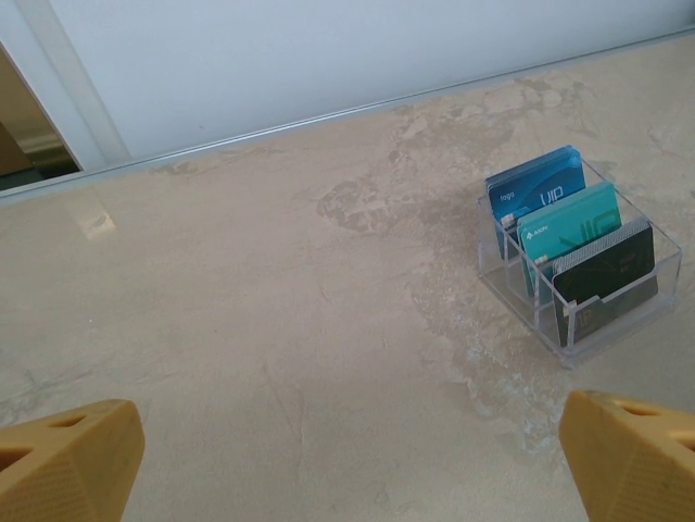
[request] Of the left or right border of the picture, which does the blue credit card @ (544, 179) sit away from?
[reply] left
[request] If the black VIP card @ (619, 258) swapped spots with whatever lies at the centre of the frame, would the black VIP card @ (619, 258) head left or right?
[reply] left
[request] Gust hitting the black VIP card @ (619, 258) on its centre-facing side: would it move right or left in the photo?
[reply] right
